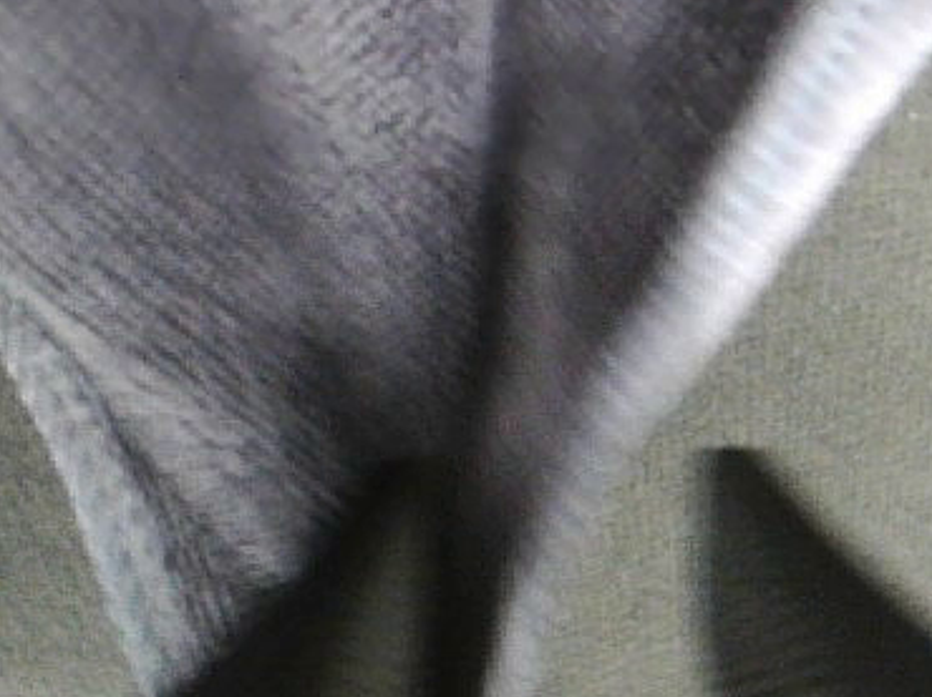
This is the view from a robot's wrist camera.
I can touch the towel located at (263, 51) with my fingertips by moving 24 mm to the left, 49 mm up and 2 mm back.
